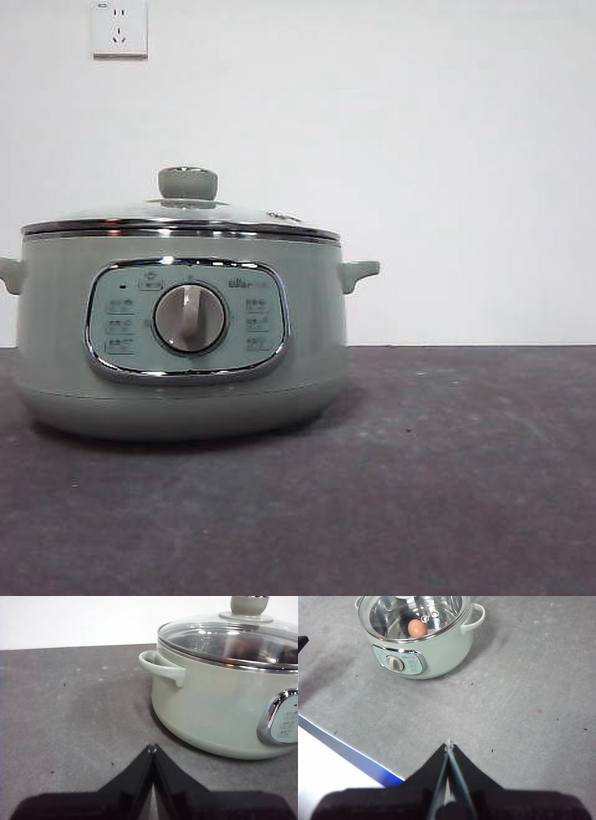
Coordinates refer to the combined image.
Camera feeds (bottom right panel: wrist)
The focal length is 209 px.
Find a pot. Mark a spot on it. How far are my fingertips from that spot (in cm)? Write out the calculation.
Where the fingertips would meet: pixel (452, 758), depth ≈ 12.3 cm
Pot: pixel (438, 647), depth ≈ 41.7 cm
Ahead = object depth - fingertip depth = 41.7 - 12.3 = 29.4 cm
Right of the fingertips ≈ -2.6 cm
Down from the fingertips ≈ -14.7 cm
Straight-line distance = sqrt(ahead^2 + right^2 + down^2) = sqrt(29.4^2 + (-2.6)^2 + (-14.7)^2) = 33.0 cm
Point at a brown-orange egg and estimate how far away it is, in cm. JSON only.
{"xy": [418, 627], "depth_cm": 47.7}
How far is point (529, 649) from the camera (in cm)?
51.7
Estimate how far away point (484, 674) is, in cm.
49.8
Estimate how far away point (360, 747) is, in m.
0.444
